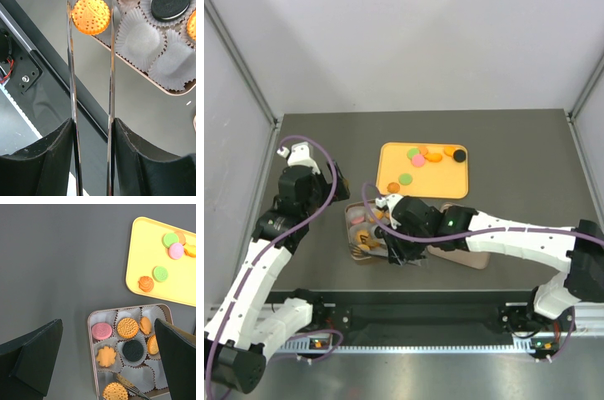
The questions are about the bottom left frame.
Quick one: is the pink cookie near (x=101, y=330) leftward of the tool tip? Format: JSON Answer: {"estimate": true}
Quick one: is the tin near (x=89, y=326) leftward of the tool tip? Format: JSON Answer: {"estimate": true}
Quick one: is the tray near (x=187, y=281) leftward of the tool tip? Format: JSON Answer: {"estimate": false}
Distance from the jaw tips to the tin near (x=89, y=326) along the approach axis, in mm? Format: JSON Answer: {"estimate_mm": 93}
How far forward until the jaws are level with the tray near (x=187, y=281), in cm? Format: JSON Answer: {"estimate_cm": 25.1}
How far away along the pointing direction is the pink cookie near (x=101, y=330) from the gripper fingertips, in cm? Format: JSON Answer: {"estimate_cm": 9.1}
